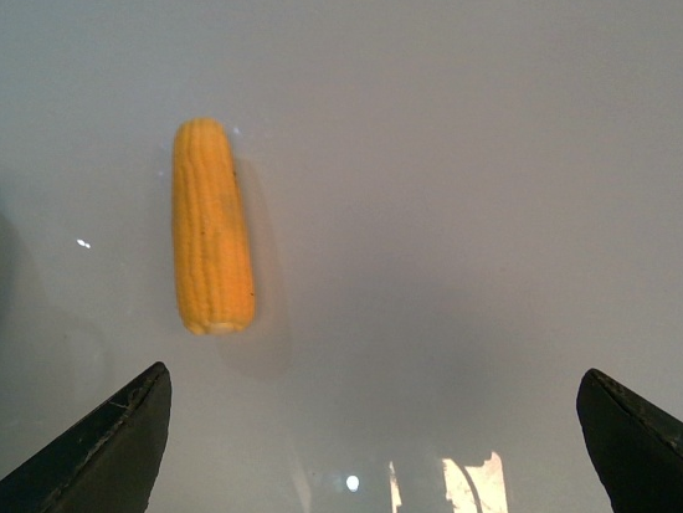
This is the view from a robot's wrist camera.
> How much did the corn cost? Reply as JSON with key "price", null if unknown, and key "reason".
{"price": null, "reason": "can't tell from the photo"}
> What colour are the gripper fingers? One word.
Black
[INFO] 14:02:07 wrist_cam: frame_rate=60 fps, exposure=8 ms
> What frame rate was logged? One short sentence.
The logged frame rate was 60 fps.
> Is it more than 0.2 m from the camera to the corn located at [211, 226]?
Yes.
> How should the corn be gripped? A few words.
Gently, across its narrow middle.
